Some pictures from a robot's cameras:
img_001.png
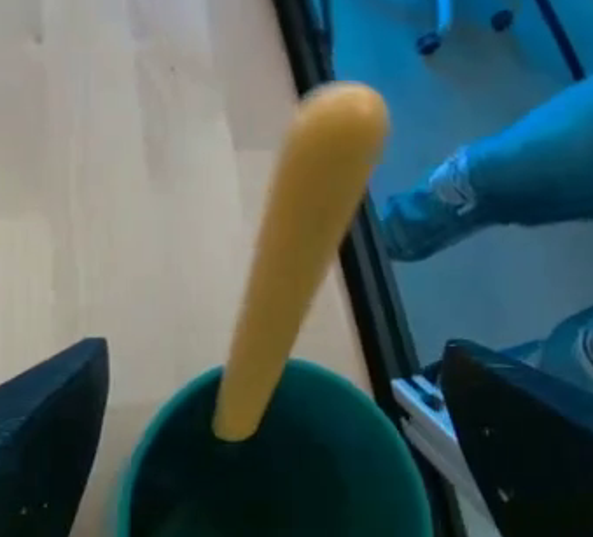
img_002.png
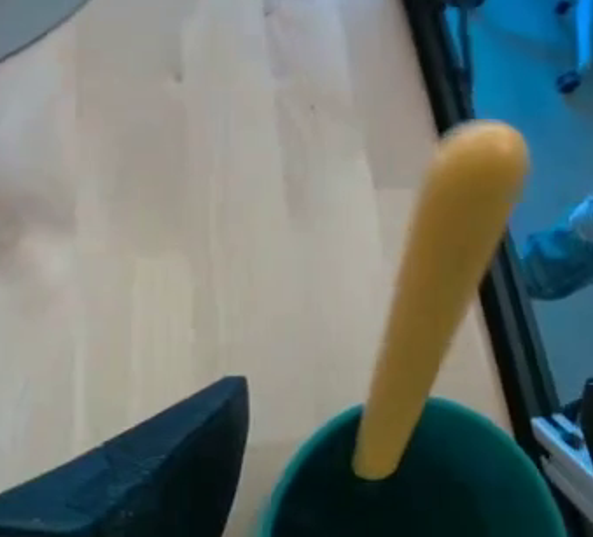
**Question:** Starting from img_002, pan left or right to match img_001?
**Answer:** right

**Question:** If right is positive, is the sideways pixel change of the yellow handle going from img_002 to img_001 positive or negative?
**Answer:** negative

